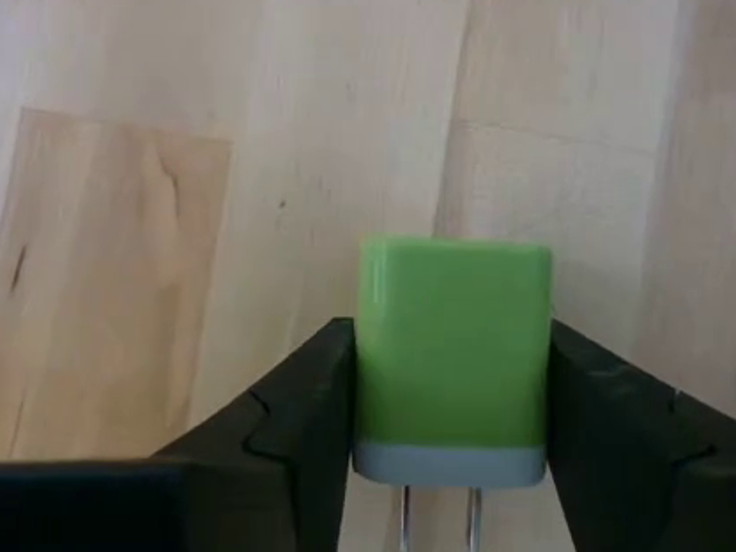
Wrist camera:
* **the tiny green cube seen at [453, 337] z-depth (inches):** 3.5
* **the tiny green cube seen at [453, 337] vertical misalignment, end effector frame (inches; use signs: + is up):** 0.4
